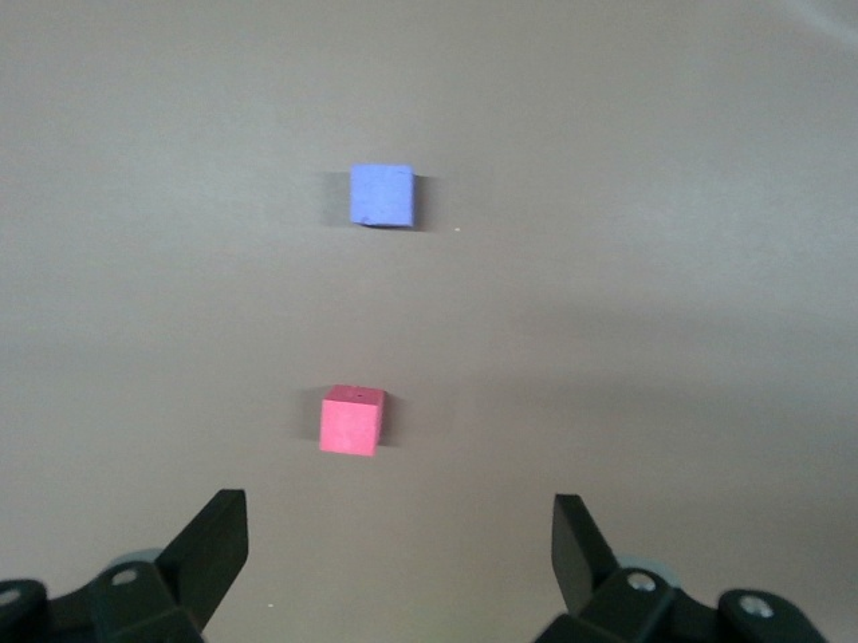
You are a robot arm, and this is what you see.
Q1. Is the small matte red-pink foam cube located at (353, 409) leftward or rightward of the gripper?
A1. Left

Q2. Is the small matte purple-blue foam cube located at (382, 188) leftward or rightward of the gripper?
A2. Left

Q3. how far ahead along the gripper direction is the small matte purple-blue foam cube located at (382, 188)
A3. Approx. 37.6 centimeters

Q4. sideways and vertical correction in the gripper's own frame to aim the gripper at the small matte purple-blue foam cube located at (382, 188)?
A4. 4.1 centimeters left, then 17.0 centimeters up

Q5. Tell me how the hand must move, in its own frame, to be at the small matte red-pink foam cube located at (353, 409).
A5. 7.7 centimeters left, then 6.2 centimeters down, then 39.6 centimeters forward

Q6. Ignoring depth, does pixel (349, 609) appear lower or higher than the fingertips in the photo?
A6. Lower

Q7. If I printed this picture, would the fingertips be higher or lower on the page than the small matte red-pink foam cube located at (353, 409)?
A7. Lower

